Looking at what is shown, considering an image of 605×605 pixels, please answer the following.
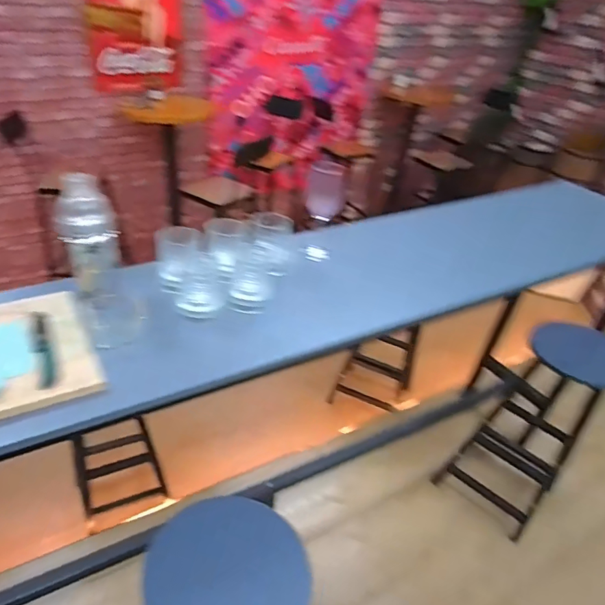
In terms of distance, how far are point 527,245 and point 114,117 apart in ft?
6.467

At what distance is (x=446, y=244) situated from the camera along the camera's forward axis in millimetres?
1791

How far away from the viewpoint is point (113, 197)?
7.894 feet

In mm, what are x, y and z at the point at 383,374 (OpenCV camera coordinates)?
(325, 314, 1959)

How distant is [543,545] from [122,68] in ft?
8.904

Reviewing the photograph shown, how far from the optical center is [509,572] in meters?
1.367

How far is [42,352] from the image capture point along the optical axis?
0.665 metres

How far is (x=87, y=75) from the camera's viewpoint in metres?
2.291

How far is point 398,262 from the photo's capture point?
6.041 ft

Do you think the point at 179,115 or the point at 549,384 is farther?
the point at 179,115

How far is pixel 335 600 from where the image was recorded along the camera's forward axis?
1.422 metres

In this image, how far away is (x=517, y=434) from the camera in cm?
181.1

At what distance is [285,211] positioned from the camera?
8.871ft

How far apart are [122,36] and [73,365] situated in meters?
2.207

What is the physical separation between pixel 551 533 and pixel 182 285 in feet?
4.897

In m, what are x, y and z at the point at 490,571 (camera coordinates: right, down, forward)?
(0.562, 0.821, 1.379)

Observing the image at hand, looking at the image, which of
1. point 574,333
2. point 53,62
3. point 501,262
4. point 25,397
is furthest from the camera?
point 53,62

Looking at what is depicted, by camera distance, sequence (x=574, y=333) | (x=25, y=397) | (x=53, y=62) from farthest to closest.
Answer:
1. (x=53, y=62)
2. (x=574, y=333)
3. (x=25, y=397)

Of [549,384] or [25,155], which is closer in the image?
[549,384]

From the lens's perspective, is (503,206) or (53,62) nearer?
(503,206)

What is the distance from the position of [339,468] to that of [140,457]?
0.700 metres

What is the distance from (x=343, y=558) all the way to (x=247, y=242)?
115.3cm

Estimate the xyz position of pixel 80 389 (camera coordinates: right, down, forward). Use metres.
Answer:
(-0.324, 0.128, 0.629)
